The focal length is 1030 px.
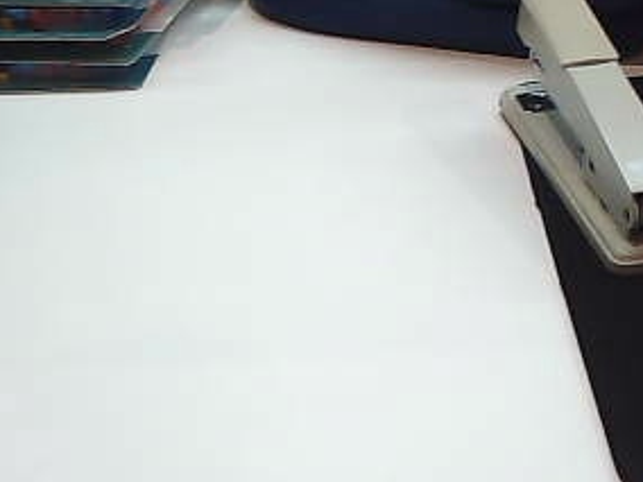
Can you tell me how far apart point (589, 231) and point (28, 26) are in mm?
353

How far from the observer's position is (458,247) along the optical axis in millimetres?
418

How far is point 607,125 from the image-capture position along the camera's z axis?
401 millimetres

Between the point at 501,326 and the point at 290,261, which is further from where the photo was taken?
the point at 290,261

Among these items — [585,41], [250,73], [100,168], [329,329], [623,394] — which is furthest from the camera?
[250,73]

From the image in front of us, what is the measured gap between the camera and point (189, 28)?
654 millimetres

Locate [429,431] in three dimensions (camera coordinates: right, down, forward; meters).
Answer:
(0.034, 0.060, 0.331)

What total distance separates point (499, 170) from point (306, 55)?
0.592 feet

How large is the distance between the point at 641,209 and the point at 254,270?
151 millimetres

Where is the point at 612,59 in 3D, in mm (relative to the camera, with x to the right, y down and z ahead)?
(123, -77, 430)

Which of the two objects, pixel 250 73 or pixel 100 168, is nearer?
pixel 100 168

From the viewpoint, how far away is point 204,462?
1.073ft

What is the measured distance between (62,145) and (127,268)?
12.8cm

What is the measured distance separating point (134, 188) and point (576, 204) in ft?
0.659

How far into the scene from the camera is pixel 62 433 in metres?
0.343

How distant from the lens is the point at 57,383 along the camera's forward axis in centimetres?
36.4

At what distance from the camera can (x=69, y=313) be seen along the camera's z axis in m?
0.399

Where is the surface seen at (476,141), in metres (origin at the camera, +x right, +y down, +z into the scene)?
(0.075, -0.048, 0.495)

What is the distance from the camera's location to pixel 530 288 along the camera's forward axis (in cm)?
39.0

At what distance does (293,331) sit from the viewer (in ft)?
1.245

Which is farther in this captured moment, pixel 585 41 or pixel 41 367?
pixel 585 41

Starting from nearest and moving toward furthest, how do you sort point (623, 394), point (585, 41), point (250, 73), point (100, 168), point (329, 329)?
point (623, 394) → point (329, 329) → point (585, 41) → point (100, 168) → point (250, 73)

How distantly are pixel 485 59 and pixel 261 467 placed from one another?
32.6 cm
